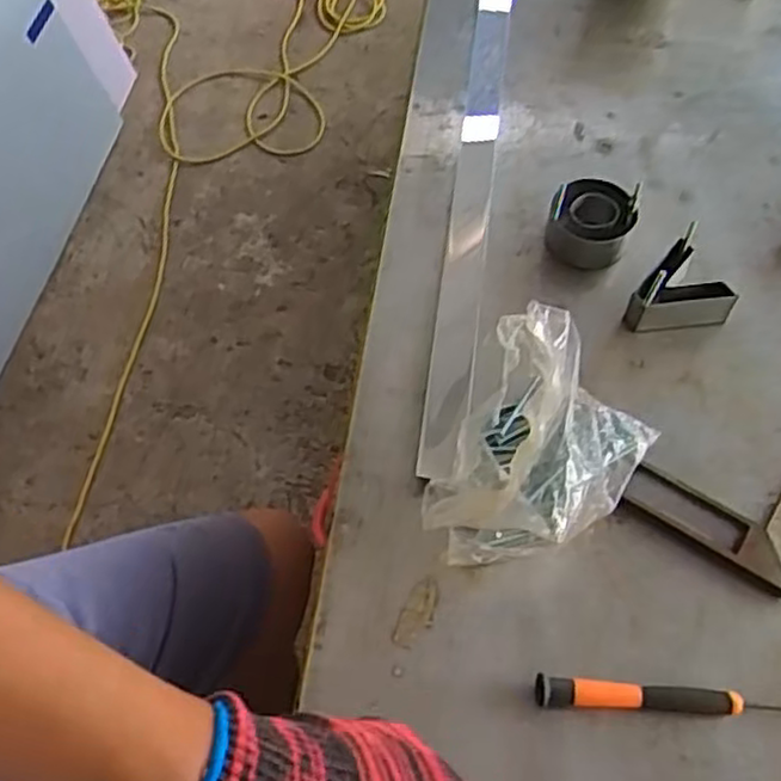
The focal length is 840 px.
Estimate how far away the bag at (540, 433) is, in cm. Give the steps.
Endpoints: (565, 309), (451, 565)
True size ~ 14.6 cm
Size in the image = sqrt((565 - 451)**2 + (565 - 309)**2) = 280 px
Distance = focal length * true size / size in the image = 840 * 14.6 / 280 = 43.8 cm
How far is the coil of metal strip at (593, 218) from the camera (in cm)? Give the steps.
Endpoints: (545, 224), (636, 224)
True size ~ 5.9 cm
Size in the image = 636 - 545 = 91 px
Distance = focal length * true size / size in the image = 840 * 5.9 / 91 = 54.5 cm
